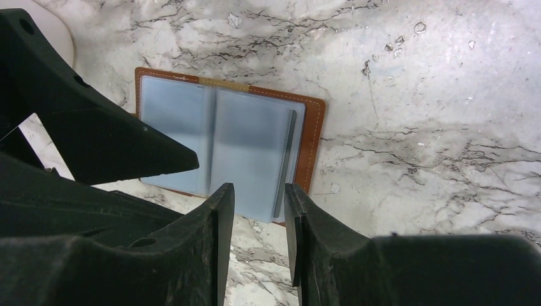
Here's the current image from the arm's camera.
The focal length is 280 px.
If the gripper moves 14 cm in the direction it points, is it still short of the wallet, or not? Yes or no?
No.
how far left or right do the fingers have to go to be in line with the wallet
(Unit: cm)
left by 1
